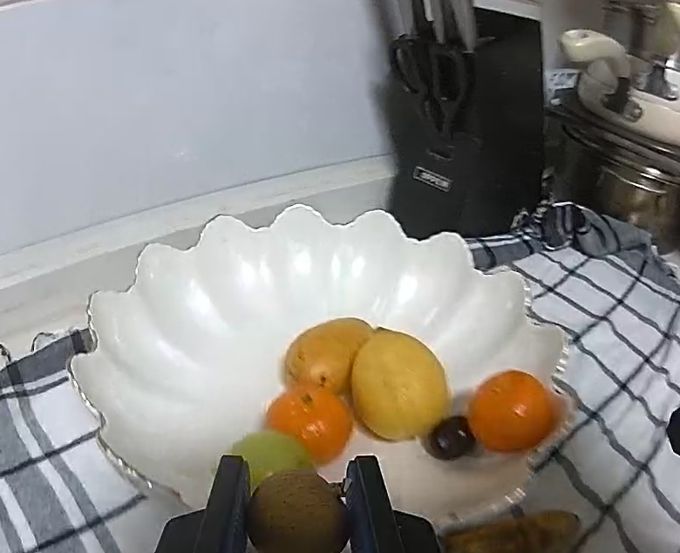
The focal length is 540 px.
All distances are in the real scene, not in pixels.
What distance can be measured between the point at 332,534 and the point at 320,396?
183mm

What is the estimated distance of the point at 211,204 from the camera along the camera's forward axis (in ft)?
1.485

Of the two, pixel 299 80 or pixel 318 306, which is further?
pixel 299 80

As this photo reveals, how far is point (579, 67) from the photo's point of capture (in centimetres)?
61.6

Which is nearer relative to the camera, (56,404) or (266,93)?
(56,404)

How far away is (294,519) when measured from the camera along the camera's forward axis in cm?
9.7

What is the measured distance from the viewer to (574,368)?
385mm

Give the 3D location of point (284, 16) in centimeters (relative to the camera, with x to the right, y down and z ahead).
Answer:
(-4.2, -22.1, 41.4)

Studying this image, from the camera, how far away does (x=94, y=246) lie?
0.396 meters

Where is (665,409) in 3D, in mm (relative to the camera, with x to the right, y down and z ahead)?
(254, 94, 350)

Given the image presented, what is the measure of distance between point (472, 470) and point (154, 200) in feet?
1.054

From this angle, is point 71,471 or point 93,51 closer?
point 71,471

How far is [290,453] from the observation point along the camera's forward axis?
23.7 cm

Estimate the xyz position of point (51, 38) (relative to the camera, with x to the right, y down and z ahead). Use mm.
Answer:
(-195, -172, 309)

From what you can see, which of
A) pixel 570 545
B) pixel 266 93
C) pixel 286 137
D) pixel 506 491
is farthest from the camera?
pixel 286 137

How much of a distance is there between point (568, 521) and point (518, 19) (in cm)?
41.4

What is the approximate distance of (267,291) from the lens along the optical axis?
0.393 m

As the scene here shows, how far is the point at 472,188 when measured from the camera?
18.85 inches

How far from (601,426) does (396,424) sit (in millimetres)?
162

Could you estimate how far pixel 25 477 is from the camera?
0.262m

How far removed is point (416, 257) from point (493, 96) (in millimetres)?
164

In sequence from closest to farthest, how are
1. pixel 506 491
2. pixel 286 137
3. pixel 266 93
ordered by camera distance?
pixel 506 491, pixel 266 93, pixel 286 137

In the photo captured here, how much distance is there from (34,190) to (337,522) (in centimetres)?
36.1
